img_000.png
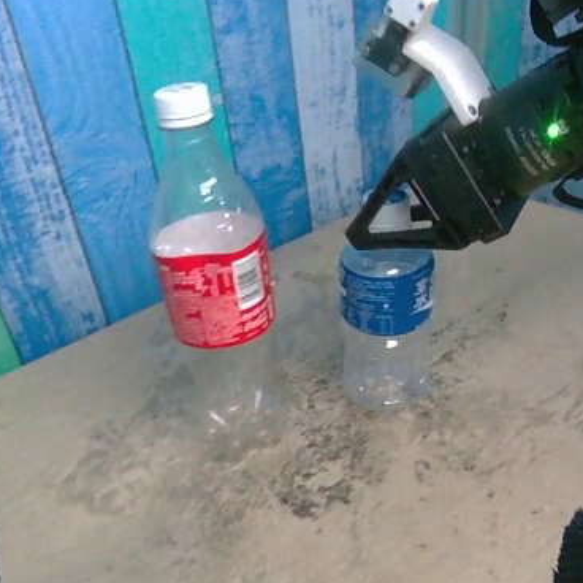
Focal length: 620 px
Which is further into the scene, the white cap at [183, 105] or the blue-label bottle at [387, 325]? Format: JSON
{"value": "blue-label bottle"}
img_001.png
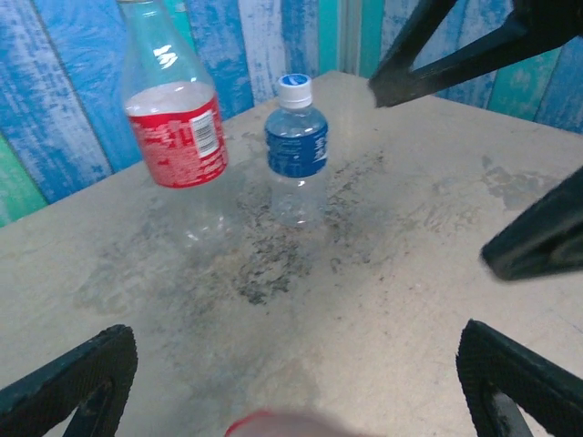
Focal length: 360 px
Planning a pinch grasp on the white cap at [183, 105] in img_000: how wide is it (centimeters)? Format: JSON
{"value_cm": 3.1}
